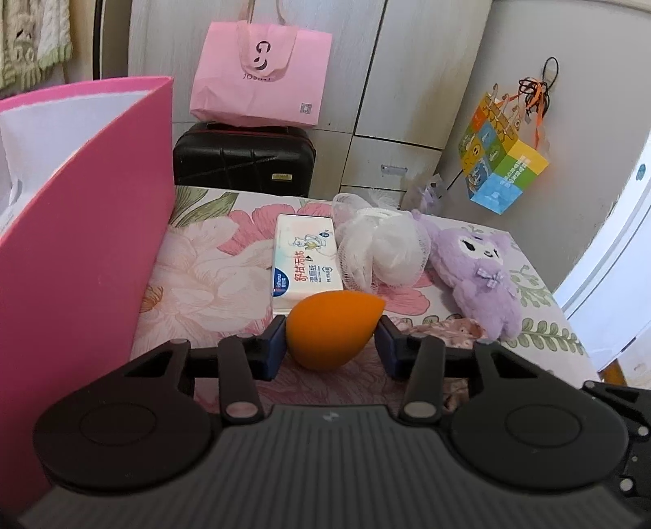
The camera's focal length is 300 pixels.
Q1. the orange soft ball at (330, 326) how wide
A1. 1.5 in

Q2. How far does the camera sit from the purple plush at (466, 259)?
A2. 8.1 in

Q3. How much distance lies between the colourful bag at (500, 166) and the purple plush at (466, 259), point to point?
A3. 19.1 in

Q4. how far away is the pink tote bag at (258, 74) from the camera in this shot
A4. 24.0 in

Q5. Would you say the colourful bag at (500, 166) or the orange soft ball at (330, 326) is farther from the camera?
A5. The colourful bag

